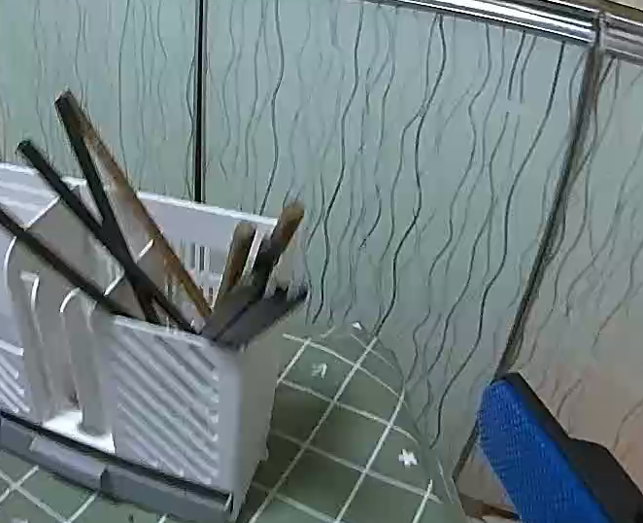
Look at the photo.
### What's the depth to the point at (177, 296)?
0.352 m

### What's the additional depth of the point at (13, 122) compared with the point at (215, 115)?
0.170 m

### Is the gap between the camera and the point at (405, 394) smaller than 1 m?
yes

### Find the distance between the point at (377, 30) and the camera.
0.596 m

### What's the distance to the point at (185, 179) from the camera position?
0.798 m

### Please report the distance between the lens and the point at (469, 17).
0.549 m

